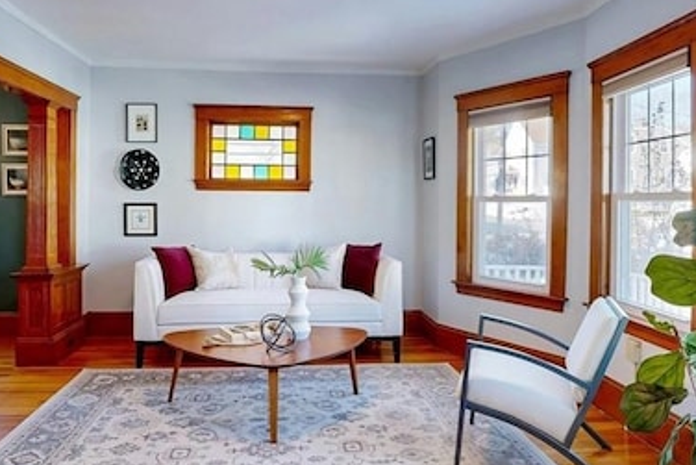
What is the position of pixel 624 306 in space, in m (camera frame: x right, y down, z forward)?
(1.62, 0.43, 3.23)

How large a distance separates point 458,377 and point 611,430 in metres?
1.10

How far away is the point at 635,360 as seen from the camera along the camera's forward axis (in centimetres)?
308

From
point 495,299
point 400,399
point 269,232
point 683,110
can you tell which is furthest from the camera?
point 269,232

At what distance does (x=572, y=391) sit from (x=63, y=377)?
3354mm

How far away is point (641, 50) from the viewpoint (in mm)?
2996

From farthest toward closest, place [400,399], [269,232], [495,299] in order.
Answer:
[269,232] → [495,299] → [400,399]

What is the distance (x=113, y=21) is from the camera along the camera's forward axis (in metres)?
3.81

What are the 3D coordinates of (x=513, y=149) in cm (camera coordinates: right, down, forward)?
(132, -67, 434)

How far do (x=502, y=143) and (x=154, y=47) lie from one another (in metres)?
3.01

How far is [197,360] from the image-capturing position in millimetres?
4433

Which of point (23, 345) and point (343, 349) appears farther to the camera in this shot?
point (23, 345)

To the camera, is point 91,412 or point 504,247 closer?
point 91,412

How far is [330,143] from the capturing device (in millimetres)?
5233

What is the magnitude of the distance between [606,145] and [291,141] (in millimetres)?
2840

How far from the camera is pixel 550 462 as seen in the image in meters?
2.67

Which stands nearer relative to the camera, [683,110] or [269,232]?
[683,110]

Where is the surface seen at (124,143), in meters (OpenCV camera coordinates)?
(-2.10, -0.84, 5.01)

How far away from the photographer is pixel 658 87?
307 centimetres

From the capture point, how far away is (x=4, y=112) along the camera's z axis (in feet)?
15.9

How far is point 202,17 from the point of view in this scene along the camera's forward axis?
146 inches

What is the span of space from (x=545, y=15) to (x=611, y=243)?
63.8 inches

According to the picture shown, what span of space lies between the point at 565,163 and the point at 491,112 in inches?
32.8
